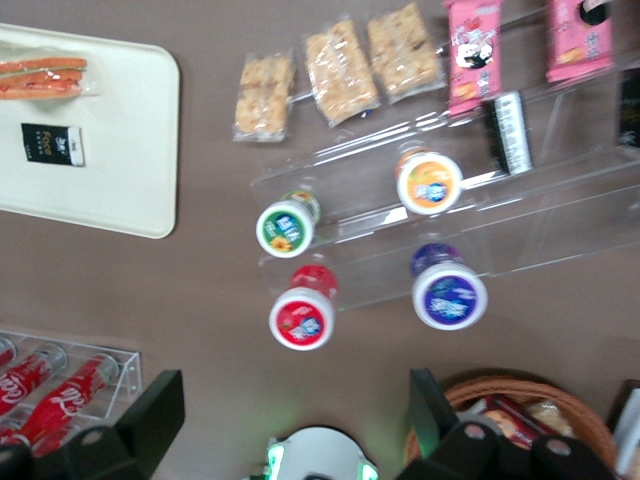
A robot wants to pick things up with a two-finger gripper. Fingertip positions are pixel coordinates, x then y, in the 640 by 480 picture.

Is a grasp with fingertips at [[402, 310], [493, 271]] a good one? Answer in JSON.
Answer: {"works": true}

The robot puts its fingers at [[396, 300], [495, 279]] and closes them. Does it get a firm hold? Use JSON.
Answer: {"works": true}

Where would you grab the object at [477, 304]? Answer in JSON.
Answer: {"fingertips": [[402, 300], [486, 270]]}

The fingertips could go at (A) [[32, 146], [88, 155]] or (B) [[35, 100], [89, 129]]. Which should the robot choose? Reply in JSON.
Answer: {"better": "A", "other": "slips"}

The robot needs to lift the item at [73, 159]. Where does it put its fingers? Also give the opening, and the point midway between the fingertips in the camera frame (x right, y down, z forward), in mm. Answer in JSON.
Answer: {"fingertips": [[55, 117], [61, 169]], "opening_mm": 73, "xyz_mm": [-386, -141, 555]}

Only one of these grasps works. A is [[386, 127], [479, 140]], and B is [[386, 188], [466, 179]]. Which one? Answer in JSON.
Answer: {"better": "B", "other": "slips"}

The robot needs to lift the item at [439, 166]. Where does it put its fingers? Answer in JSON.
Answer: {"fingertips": [[394, 204], [457, 153]]}

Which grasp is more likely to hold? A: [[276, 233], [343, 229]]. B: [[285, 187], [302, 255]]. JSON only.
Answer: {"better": "B", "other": "finger_hits_object"}

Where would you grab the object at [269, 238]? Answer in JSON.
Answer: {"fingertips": [[262, 199], [319, 247]]}

